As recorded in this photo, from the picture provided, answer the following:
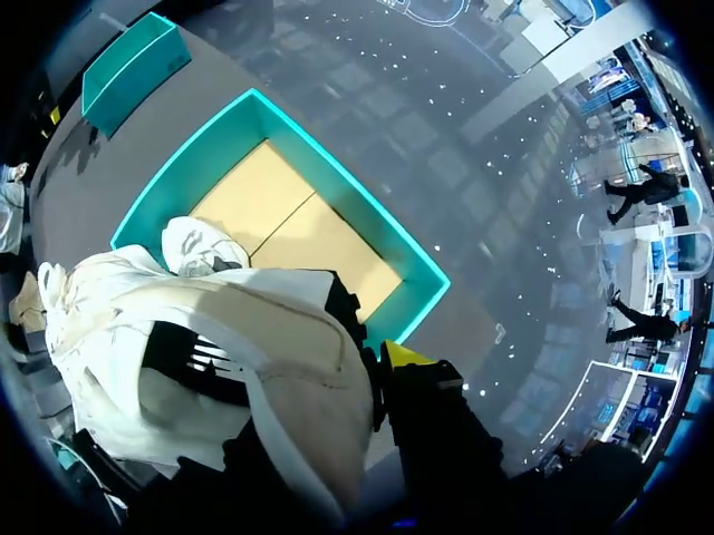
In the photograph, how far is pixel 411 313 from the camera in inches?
11.20

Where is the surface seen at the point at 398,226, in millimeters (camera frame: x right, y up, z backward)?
(41, 34, -265)

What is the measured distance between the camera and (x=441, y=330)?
430 millimetres

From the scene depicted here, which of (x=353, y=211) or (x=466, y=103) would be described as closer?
(x=353, y=211)

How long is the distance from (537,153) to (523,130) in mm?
80

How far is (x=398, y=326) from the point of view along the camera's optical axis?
285 millimetres

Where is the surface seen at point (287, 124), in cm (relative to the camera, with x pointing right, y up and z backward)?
(-9.3, 16.4, -24.9)

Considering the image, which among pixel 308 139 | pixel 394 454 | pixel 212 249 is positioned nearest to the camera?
pixel 308 139

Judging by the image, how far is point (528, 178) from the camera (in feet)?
1.665

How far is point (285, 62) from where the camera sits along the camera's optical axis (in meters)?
0.382

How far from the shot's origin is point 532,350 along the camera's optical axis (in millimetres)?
493

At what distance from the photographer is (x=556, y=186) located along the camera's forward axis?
0.542 meters

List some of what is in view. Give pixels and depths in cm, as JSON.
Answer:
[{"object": "shoe", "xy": [211, 323], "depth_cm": 6.5}]

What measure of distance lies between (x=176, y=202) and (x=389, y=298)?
38.3cm

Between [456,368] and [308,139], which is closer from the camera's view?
[308,139]

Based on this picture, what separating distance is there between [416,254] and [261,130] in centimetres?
32.1

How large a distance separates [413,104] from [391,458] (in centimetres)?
81.2

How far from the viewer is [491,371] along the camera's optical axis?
45.7 cm
